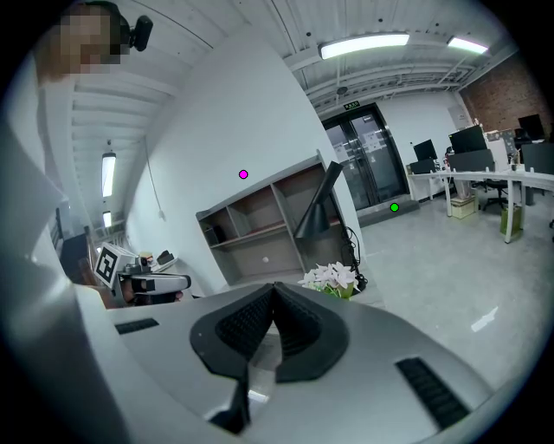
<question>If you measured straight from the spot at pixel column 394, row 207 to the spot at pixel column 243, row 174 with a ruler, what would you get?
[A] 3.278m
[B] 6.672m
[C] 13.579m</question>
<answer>A</answer>
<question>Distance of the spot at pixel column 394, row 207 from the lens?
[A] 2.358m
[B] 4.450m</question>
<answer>A</answer>
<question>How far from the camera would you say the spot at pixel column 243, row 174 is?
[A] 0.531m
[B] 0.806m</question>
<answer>B</answer>
